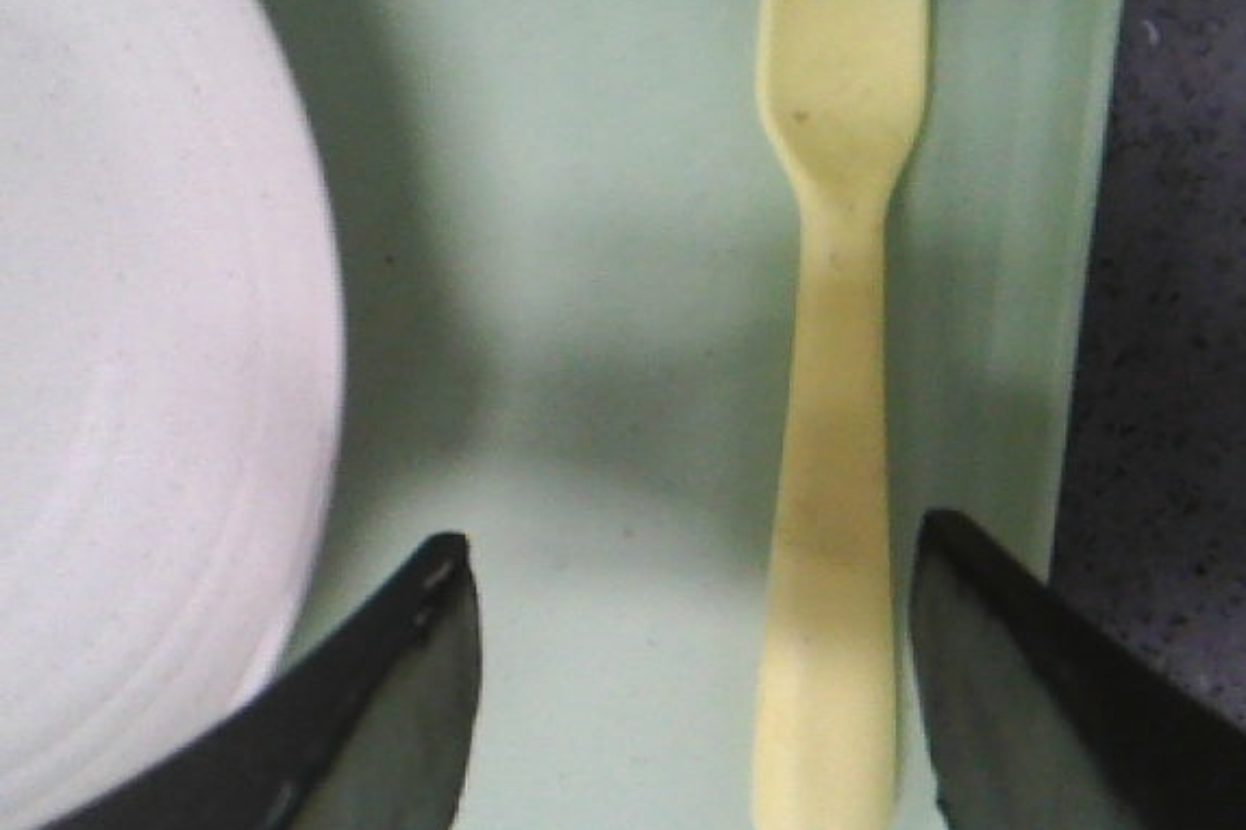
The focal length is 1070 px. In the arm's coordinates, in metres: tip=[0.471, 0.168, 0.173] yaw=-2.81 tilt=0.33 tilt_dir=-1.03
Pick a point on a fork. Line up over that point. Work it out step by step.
Fork: at (842, 20)
Spot straight below the gripper: (736, 505)
Error right in the picture ≈ 0.017 m
Error up in the picture ≈ 0.072 m
Picture right, in the arm's axes = (cos(yaw), sin(yaw)) = (cos(-2.81), sin(-2.81)) = (-0.946, -0.326)
Picture up, in the arm's axes = (-sin(yaw), cos(yaw)) = (0.326, -0.946)
Move = error right * picture right + error up * picture up = 0.017 * (-0.946, -0.326) + 0.072 * (0.326, -0.946) = (0.007, -0.074) m
Goal = tip + move = (0.471, 0.168) + (0.007, -0.074) = (0.478, 0.094) m
Distance to move = sqrt(0.007^2 + (-0.074)^2) = 0.074 m
Lined up already (within 0.02 m)? 0.074 >= 0.02, so no
